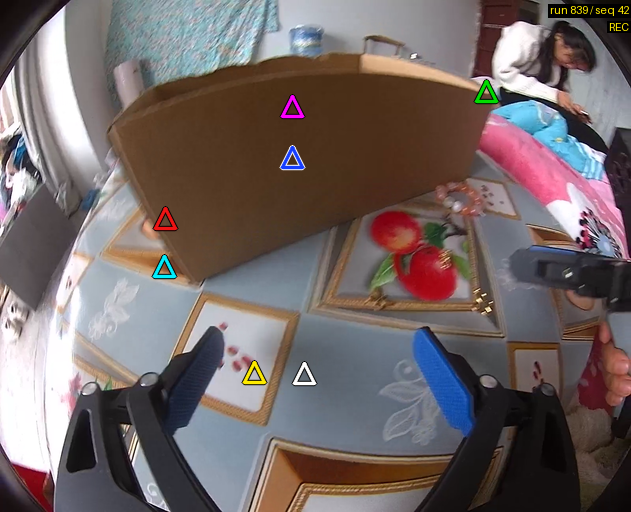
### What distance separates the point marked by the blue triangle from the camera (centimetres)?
11.4

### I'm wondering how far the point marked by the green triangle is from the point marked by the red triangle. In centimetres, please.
28.5

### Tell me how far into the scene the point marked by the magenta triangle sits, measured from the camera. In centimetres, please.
9.1

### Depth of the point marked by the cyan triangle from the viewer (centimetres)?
15.6

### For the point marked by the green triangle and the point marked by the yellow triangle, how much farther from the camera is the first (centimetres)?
3.0

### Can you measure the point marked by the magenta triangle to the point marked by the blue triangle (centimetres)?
2.9

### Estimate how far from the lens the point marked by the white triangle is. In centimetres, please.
11.5

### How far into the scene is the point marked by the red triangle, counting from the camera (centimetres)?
10.2

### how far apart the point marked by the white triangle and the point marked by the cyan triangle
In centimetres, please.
12.7

